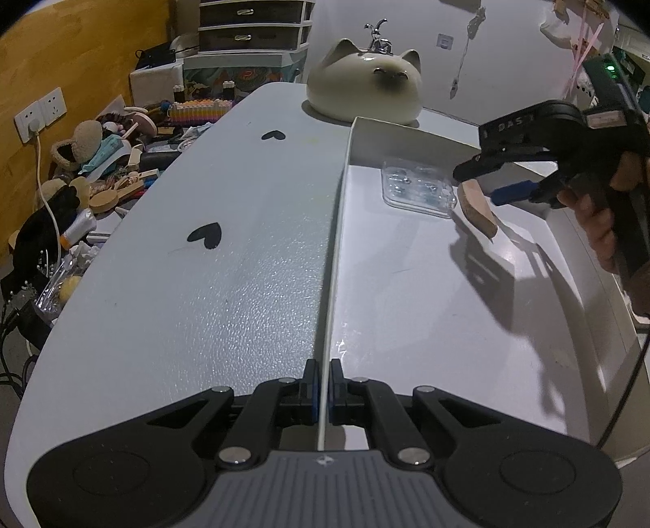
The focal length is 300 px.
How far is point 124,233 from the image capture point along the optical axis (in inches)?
8.42

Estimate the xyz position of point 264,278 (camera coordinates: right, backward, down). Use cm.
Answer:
(-4.1, -20.3, -1.3)

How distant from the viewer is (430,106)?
0.92 meters

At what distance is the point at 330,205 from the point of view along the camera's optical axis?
0.839ft

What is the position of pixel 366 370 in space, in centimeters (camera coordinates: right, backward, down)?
(2.4, -17.2, 4.3)

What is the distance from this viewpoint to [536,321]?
0.682 ft

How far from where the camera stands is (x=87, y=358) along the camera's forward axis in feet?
0.50

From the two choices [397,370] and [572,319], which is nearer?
[397,370]

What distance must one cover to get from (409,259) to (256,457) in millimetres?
196

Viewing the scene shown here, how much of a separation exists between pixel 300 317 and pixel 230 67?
86.2cm

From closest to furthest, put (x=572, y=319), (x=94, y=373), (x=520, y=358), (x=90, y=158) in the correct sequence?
(x=94, y=373), (x=520, y=358), (x=572, y=319), (x=90, y=158)

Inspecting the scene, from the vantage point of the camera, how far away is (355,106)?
1.124ft

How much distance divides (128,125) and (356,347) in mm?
911

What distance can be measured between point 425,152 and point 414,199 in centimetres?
6.6

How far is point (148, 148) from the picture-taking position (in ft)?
2.08

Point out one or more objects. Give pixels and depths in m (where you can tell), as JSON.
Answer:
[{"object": "white box", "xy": [335, 293]}, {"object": "glossy ceramic cat", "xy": [364, 83], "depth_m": 0.317}]

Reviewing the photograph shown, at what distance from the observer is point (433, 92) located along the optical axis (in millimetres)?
873
